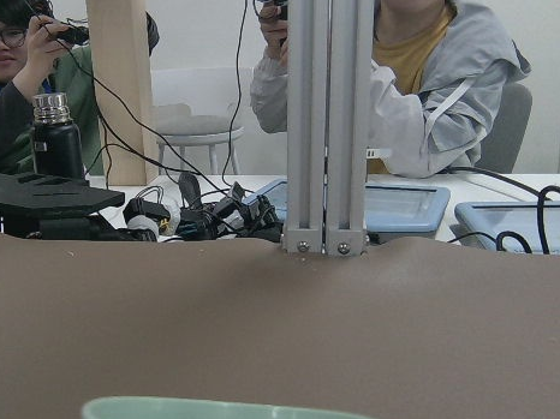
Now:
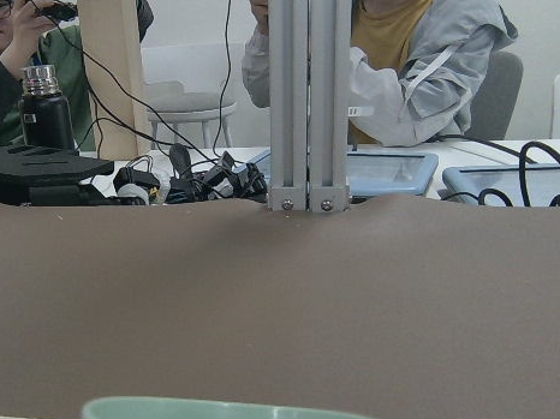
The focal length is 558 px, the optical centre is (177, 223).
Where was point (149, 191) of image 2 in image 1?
[159, 223]
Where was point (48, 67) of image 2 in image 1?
[60, 96]
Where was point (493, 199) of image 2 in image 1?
[511, 243]
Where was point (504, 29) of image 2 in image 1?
[517, 64]
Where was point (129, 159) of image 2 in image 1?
[138, 185]
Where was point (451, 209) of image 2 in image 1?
[470, 255]
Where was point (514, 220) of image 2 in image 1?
[536, 269]
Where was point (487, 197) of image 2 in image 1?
[505, 240]
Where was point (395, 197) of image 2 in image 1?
[413, 241]
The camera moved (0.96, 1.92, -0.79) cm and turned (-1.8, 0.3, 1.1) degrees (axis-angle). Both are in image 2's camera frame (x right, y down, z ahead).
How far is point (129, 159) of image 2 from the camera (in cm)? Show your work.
Match in image 1: (138, 185)
Lens distortion: small
Without the rotation = (138, 185) rotated by (1.8, -0.3, -1.1) degrees = (134, 168)
Parallax in y = 168 - 159 = 9 px, too small to triangulate
Depth ≈ 119.9 cm
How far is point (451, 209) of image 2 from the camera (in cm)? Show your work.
Match in image 1: (470, 255)
Lens distortion: small
Without the rotation = (470, 255) rotated by (1.8, -0.3, -1.1) degrees = (466, 232)
Parallax in y = 232 - 209 = 23 px
Pixels from centre = 232 - 223 = 9 px
Depth = (focal length · move down - pixels from centre · move ahead) / parallax = (558 · 1.92 - 9 · (-0.79)) / 23 = (1071.36 - (-7.11)) / 23 = 1078.47 / 23 = 46.9 cm
